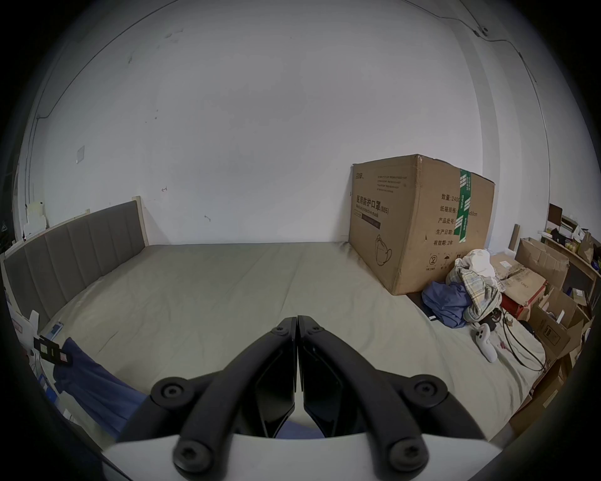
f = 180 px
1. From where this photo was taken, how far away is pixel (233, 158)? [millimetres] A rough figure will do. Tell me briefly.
I'd say 954 mm.
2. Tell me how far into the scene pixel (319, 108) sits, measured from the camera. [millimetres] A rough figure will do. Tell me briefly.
877 mm or so.
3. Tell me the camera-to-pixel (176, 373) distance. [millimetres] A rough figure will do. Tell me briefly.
Somewhere near 268 mm.
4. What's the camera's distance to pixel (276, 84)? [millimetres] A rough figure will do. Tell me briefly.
Somewhere near 804 mm.
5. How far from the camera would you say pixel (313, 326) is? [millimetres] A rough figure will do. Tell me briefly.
Roughly 89 mm from the viewpoint.
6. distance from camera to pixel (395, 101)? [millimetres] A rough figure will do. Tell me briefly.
About 850 mm.
